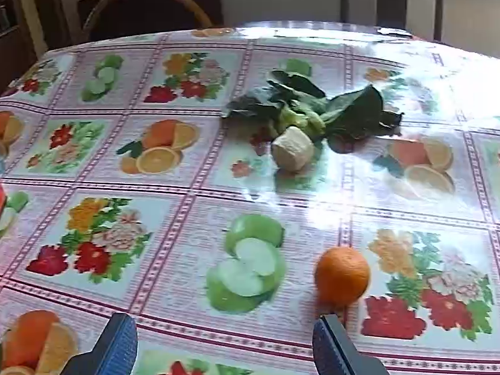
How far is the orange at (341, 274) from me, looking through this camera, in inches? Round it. 8in.
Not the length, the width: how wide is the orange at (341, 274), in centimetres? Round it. 3cm.
